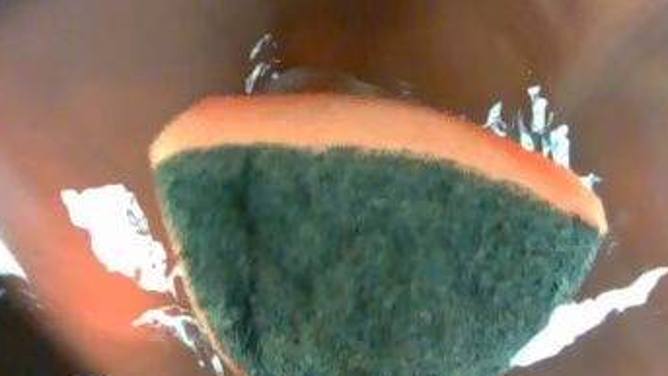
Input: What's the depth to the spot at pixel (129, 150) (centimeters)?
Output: approx. 14.5 centimeters
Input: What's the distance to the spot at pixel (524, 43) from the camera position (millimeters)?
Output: approx. 137 millimeters
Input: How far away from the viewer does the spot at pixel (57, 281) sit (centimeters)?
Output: approx. 15.5 centimeters
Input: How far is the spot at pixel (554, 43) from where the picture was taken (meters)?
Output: approx. 0.137 meters
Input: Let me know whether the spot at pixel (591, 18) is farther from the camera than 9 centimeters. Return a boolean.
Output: true
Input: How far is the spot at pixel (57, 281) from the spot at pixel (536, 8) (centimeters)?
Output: approx. 12.8 centimeters
